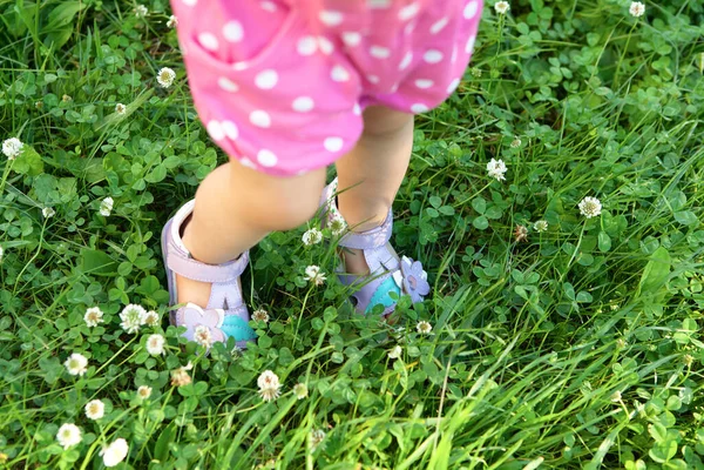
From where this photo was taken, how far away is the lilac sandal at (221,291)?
About 0.949 m.

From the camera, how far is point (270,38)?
About 0.713 m.

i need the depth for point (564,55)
About 1.231 m.

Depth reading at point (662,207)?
About 1.080 m.

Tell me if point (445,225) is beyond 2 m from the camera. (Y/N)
N.

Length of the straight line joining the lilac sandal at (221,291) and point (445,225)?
About 0.241 m.

